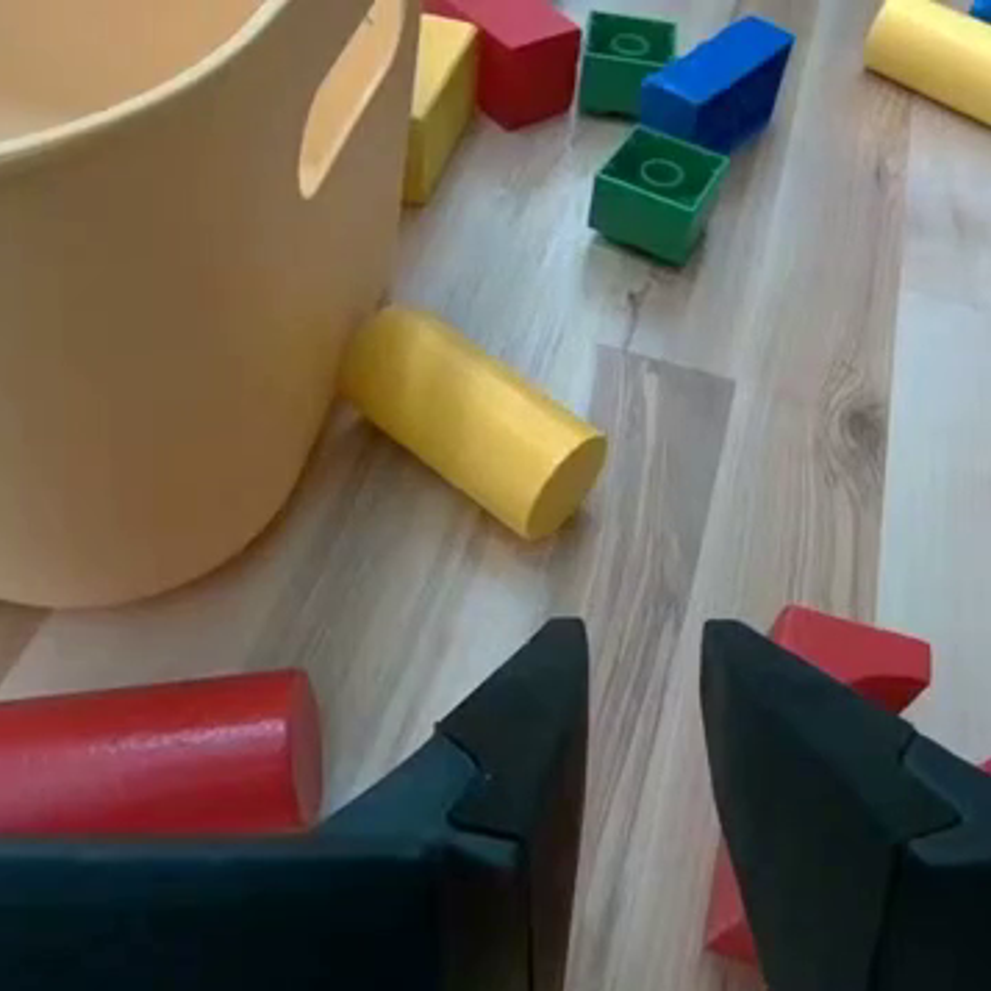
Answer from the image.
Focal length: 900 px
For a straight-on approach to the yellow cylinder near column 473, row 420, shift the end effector 3.0cm to the left and 0.4cm up.
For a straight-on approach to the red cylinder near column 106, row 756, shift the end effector 8.6cm to the left and 3.5cm down.
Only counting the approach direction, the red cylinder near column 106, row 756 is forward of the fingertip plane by 2.9cm.
